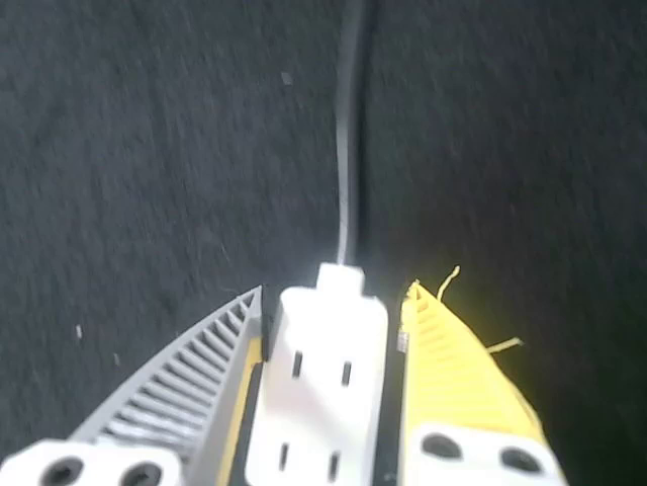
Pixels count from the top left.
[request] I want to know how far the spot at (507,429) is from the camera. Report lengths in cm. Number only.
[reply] 8
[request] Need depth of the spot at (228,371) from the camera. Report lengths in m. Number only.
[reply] 0.10
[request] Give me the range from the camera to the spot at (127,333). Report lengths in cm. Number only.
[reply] 16
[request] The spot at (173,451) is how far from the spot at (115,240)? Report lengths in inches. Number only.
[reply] 4
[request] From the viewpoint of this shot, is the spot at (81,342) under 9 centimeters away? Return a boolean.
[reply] false
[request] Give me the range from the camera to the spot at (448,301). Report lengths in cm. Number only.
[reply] 14
